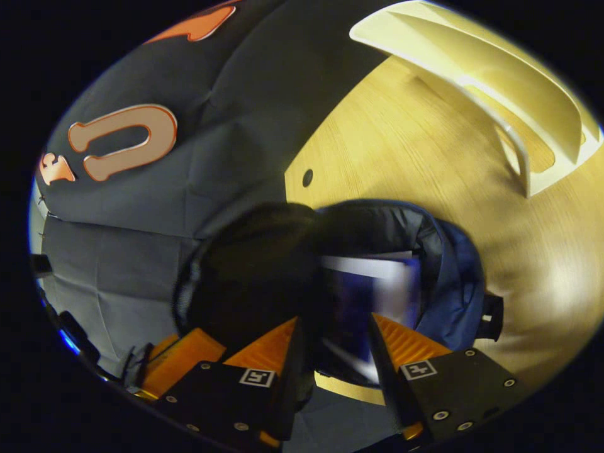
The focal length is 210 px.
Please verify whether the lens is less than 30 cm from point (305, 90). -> no
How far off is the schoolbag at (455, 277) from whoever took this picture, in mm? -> ~157 mm
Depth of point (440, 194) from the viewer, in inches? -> ~8.4 in
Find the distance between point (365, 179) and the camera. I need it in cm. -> ~34.6 cm
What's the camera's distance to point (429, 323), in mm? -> ~158 mm
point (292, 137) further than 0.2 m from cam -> yes
